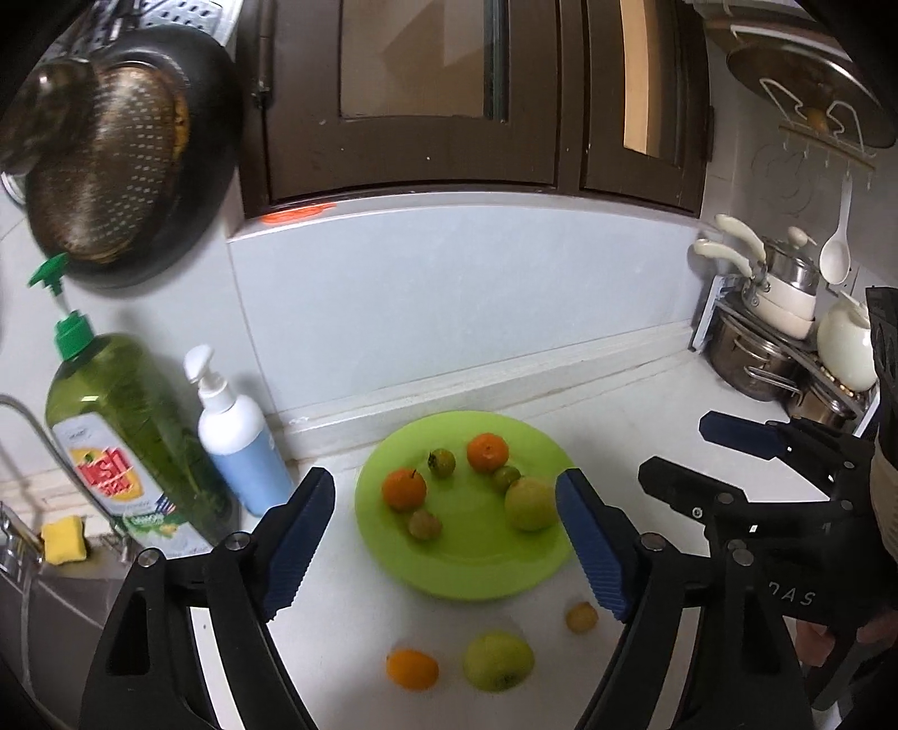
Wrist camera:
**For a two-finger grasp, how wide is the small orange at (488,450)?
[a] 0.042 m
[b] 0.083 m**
a

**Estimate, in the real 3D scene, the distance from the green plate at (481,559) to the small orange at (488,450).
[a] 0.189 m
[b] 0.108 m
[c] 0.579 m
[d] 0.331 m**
b

